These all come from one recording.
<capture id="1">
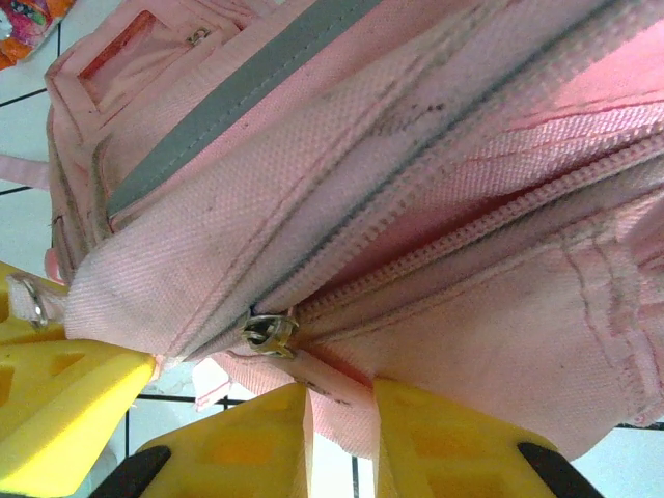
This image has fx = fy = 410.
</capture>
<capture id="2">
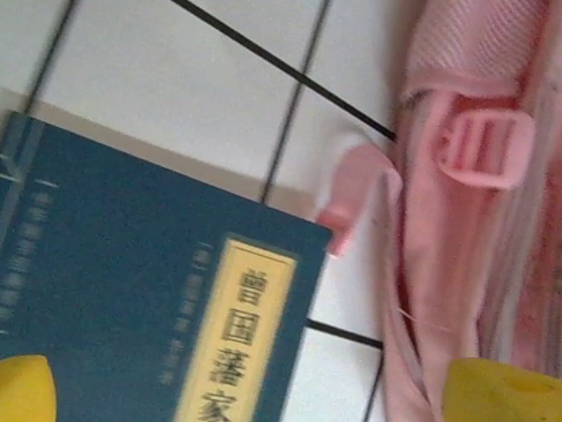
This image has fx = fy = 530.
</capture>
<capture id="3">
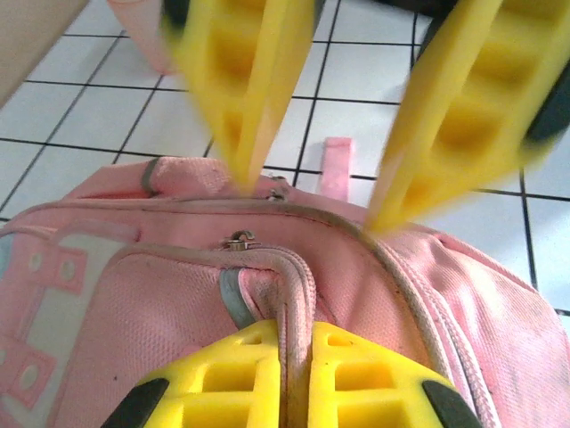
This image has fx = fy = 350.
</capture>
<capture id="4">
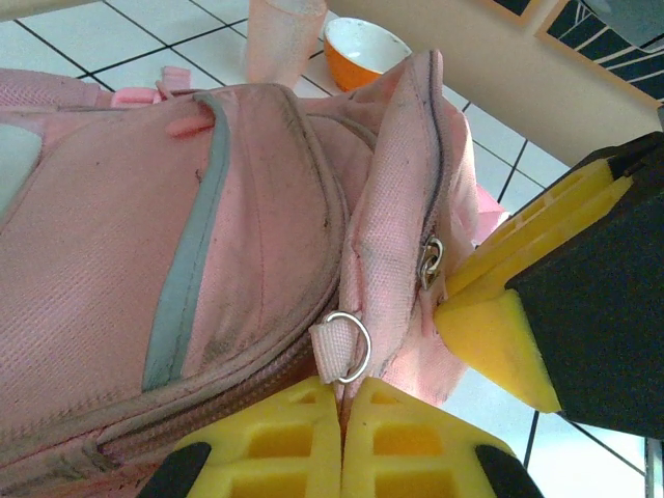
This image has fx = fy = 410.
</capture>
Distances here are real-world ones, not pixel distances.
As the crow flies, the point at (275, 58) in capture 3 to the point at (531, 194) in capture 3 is 12.5 inches.
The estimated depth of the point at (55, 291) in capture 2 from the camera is 6.5 inches.
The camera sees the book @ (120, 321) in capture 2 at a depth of 7.1 inches.
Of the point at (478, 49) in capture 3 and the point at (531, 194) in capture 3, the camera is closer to the point at (478, 49) in capture 3.
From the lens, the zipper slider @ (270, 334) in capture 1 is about 3.1 inches away.
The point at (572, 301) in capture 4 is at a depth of 3.5 inches.
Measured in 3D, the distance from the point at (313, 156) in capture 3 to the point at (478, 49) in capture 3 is 11.3 inches.
